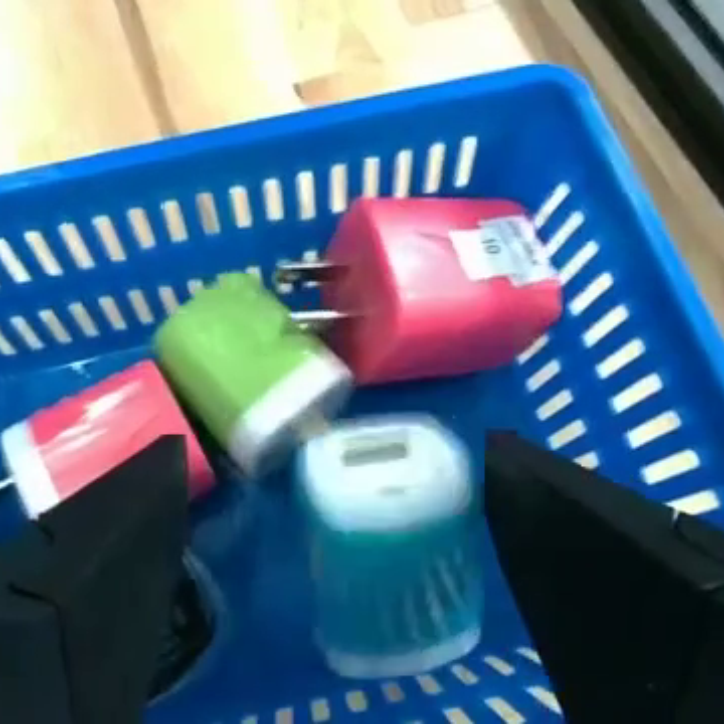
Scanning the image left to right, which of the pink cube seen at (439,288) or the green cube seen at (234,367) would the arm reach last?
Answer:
the pink cube
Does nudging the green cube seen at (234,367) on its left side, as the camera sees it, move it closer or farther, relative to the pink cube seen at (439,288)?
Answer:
closer
